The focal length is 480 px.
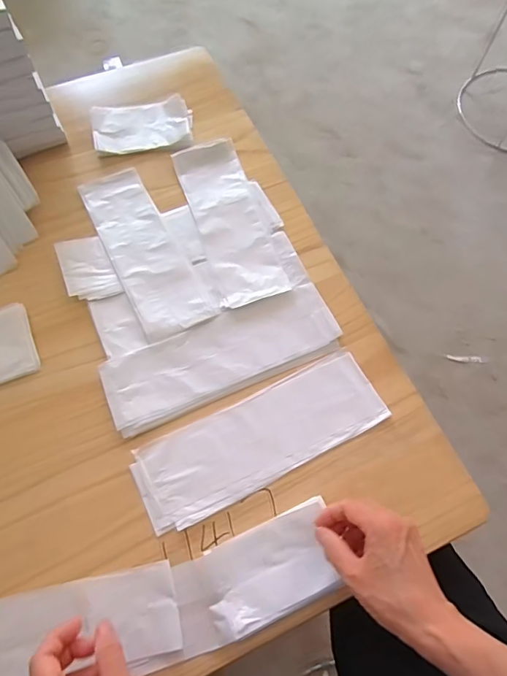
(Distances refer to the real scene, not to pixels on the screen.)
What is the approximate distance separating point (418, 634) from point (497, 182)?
3.822 feet

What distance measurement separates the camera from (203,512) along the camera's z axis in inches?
18.24

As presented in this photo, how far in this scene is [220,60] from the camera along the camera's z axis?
4.417ft

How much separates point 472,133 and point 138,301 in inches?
43.64

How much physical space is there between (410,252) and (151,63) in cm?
68.6

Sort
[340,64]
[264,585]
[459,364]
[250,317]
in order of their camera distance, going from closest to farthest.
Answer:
[264,585]
[250,317]
[459,364]
[340,64]

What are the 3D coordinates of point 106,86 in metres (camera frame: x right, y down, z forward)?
(-0.210, -0.360, 0.685)

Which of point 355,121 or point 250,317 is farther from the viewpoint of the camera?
point 355,121

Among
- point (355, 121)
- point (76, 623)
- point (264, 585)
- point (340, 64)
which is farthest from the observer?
point (340, 64)

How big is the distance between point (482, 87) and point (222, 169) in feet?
3.469

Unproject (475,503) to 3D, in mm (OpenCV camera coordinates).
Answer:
(213, 159, 461)

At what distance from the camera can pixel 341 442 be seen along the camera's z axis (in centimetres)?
49.5

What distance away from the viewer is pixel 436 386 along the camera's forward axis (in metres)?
1.004

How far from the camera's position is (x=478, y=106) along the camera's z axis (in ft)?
4.302

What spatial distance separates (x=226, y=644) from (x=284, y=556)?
0.089 meters

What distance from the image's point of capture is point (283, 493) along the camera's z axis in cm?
47.6

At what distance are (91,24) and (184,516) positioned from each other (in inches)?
58.34

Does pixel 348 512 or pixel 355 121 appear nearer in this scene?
pixel 348 512

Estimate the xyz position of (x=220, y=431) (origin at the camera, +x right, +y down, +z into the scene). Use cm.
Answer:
(-3.4, 9.7, 49.6)

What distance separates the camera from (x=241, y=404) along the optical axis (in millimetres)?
509

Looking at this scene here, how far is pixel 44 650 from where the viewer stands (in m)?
0.358

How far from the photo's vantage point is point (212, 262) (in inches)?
22.45

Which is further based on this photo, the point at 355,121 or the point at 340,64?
the point at 340,64
